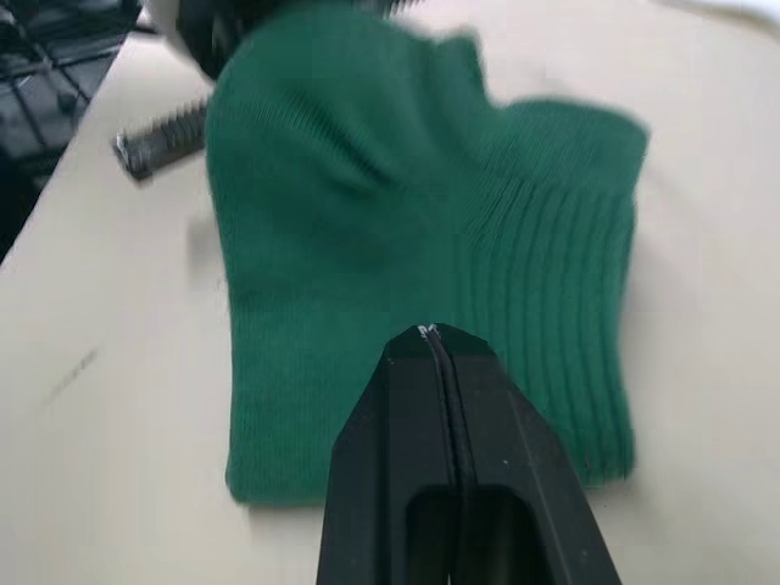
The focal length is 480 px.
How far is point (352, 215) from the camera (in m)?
0.126
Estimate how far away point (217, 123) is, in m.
0.113
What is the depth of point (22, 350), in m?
0.137
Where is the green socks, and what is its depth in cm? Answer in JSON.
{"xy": [367, 219], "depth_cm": 12.6}
